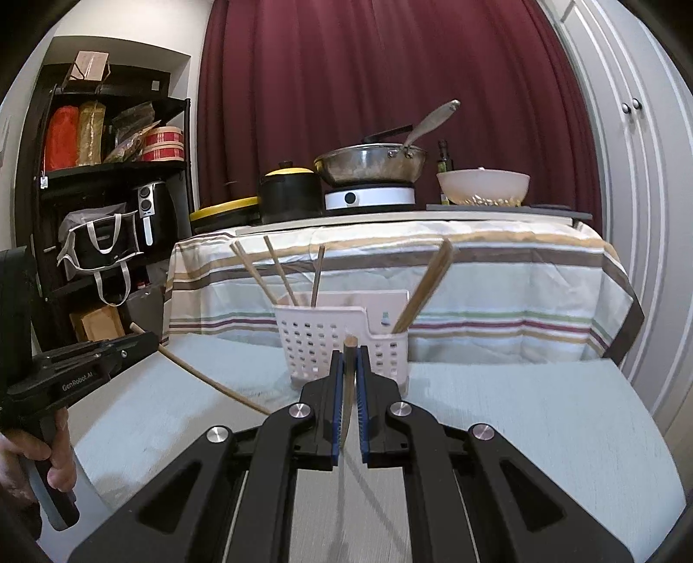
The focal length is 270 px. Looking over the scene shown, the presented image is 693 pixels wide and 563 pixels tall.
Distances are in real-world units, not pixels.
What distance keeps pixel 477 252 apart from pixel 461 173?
7.19 inches

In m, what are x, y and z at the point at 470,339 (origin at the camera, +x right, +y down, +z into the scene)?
(0.244, 0.095, 0.488)

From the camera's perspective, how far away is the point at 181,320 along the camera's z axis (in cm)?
76.8

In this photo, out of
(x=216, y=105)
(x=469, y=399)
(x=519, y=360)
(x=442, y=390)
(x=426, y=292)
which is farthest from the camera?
(x=216, y=105)

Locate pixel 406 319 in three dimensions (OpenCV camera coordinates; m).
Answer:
(0.068, 0.032, 0.307)

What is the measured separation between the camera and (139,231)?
76.0 cm

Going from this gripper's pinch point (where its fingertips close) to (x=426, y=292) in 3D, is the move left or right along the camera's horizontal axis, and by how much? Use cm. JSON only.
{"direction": "right", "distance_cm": 8.3}

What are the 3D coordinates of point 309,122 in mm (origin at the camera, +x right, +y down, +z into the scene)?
(-175, -747, 986)

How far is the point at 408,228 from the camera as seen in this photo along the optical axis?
512 mm

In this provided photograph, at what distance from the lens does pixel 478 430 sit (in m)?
0.061

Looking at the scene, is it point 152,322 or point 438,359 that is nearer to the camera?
point 438,359

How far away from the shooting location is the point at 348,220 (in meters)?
0.600

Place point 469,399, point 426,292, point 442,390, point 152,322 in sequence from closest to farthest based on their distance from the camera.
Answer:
point 426,292 < point 469,399 < point 442,390 < point 152,322

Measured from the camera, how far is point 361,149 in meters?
0.552

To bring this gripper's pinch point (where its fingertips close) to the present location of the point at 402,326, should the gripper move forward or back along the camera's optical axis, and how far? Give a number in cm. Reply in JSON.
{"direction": "forward", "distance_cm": 18.8}

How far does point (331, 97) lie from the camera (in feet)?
2.916

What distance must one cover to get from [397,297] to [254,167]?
3.570ft

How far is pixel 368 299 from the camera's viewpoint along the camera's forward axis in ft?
1.252

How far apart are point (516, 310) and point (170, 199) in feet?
4.186

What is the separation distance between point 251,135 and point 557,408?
4.707 feet

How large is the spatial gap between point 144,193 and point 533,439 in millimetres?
1332

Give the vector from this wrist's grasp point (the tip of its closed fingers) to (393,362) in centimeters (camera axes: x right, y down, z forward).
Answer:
(5.9, 5.7, 21.2)

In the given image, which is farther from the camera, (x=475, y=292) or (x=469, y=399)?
(x=475, y=292)

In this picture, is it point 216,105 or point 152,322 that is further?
point 216,105

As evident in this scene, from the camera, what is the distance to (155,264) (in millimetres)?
906

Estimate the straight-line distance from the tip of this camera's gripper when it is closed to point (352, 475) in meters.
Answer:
0.193

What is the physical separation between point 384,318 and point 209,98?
4.605 ft
